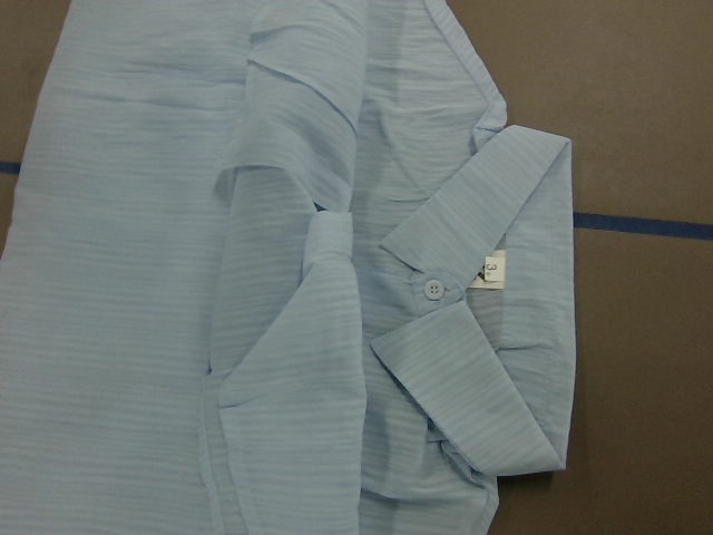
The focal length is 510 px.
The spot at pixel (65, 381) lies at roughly 32.9cm from the camera.
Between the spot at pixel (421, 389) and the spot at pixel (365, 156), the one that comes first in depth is the spot at pixel (421, 389).
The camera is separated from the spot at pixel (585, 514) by 27.3cm.
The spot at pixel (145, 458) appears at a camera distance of 30.9cm.
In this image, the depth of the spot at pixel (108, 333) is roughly 33.5cm.
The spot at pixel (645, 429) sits 28.1cm from the camera.
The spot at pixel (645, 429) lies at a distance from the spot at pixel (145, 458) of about 28.7cm.
